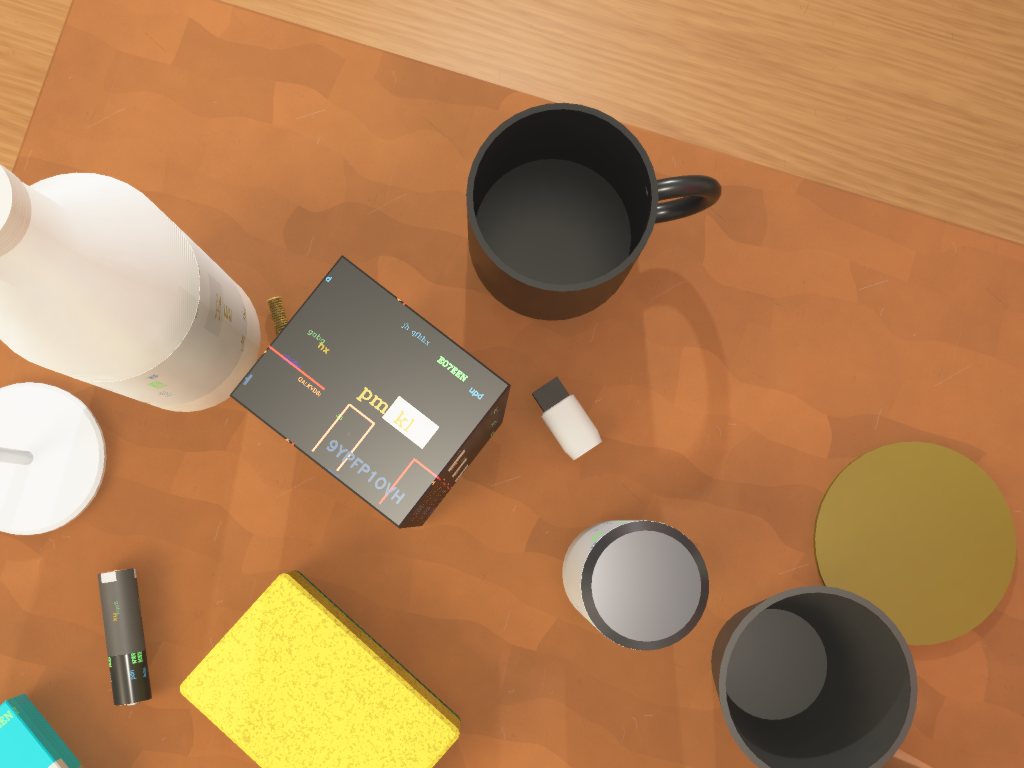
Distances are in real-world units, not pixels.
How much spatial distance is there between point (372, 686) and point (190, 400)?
16.1cm

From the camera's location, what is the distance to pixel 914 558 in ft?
2.24

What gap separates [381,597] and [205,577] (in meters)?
0.09

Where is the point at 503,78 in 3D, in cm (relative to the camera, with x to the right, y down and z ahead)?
(-1.0, -34.2, 150.0)

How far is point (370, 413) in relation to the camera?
1.614 feet

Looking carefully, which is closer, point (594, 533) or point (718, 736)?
point (594, 533)

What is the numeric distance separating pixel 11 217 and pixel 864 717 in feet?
1.42

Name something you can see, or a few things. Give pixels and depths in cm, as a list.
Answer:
- battery (124, 637): 65.5 cm
- mug (567, 209): 69.6 cm

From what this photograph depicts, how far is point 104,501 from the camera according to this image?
0.68m

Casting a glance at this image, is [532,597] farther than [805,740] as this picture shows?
Yes

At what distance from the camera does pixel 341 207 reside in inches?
27.45

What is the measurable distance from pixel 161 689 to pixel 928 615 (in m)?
0.39

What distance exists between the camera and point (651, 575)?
54.9cm

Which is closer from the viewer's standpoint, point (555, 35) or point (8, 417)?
point (8, 417)

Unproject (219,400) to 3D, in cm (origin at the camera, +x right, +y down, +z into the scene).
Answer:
(-14.8, 0.8, 67.8)

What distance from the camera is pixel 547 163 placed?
2.290ft

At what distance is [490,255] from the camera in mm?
606

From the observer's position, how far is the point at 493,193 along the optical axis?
2.283 ft
